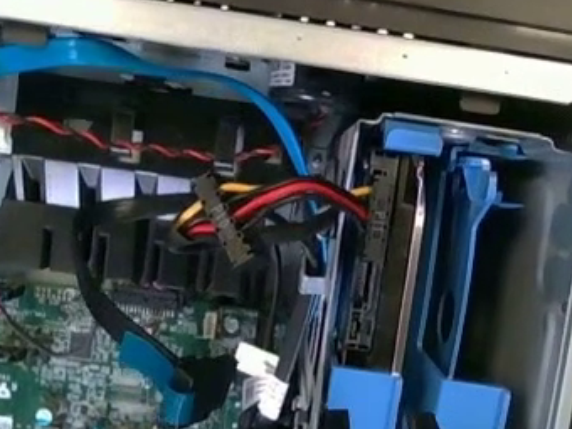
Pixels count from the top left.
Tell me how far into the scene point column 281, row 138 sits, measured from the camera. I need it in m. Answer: Roughly 0.242 m from the viewpoint.
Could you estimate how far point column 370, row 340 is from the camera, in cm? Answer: Its depth is about 20.2 cm.
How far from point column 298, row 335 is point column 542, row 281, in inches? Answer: Roughly 3.8 in in a straight line.
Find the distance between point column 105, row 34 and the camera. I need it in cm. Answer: I'd estimate 17.8 cm.
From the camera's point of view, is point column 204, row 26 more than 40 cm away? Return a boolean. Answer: False
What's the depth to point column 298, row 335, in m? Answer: The camera is 0.262 m from point column 298, row 335.
